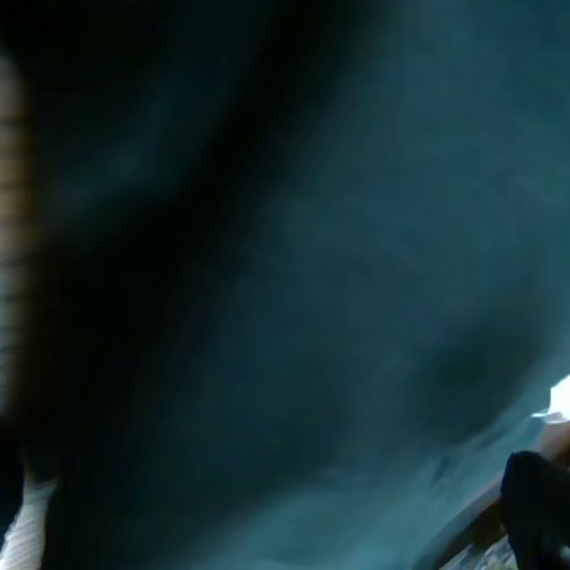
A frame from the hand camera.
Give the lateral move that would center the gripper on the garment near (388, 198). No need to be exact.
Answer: 0.03 metres right
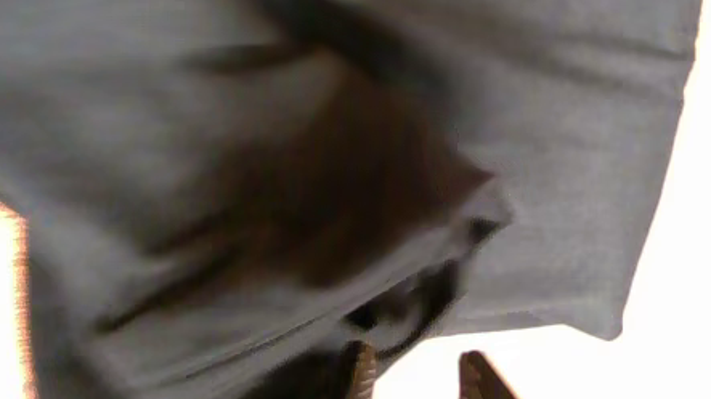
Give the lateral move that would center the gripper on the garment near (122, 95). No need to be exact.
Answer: 0.11 metres left
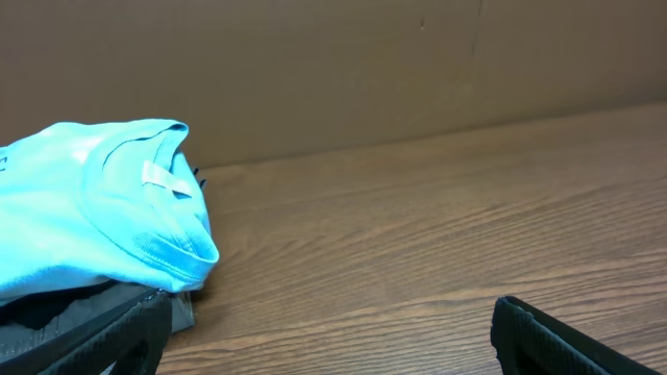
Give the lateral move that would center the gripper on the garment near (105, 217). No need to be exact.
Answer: 0.18 metres left
